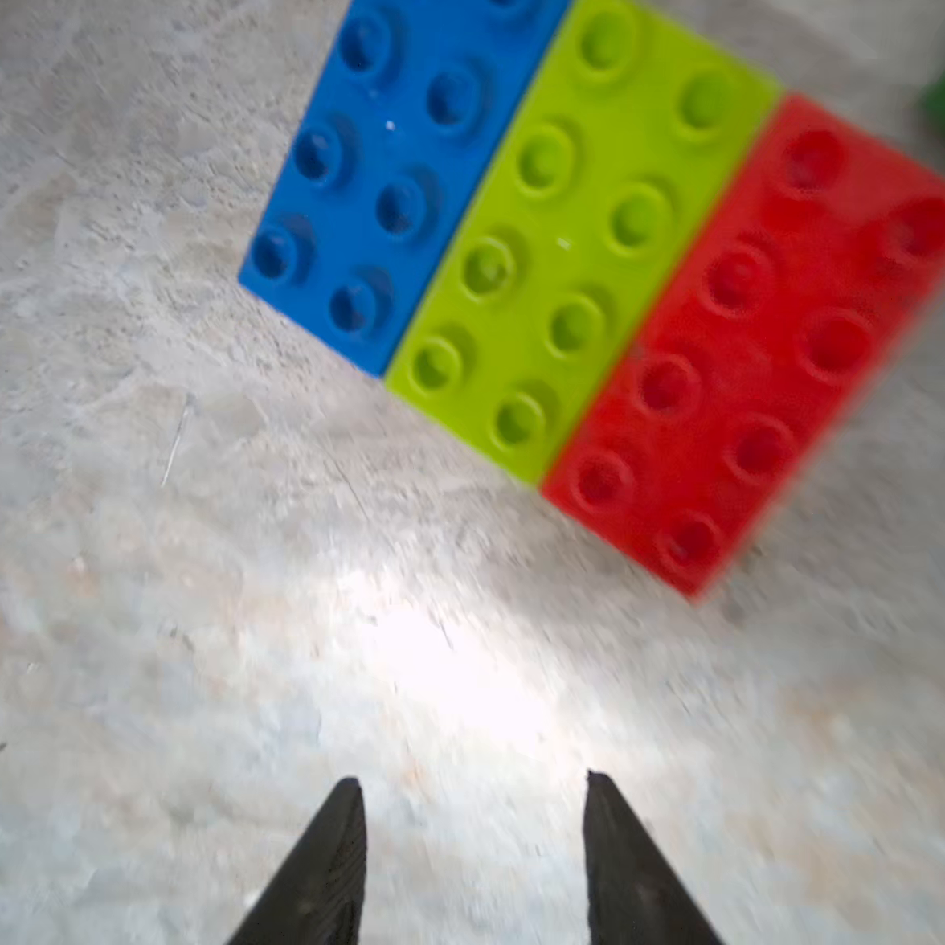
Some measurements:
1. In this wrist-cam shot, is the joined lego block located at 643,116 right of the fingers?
Yes
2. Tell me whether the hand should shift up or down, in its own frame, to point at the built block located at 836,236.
Up
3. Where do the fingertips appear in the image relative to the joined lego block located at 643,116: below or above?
Below
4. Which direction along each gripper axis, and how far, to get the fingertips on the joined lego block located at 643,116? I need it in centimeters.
2.6 centimeters right, 9.9 centimeters up and 3.6 centimeters forward
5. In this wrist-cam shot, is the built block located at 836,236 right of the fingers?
Yes
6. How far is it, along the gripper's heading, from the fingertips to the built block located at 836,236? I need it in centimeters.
2.6 centimeters
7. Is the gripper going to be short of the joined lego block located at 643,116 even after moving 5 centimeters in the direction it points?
No
